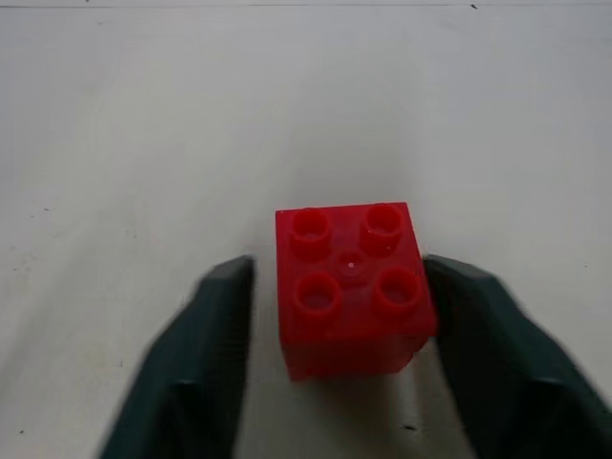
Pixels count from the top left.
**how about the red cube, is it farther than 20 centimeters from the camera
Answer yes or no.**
No.

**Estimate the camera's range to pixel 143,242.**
Approximately 12.1 centimeters.

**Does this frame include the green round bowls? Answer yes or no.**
No.

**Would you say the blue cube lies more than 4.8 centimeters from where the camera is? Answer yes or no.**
Not in this picture.

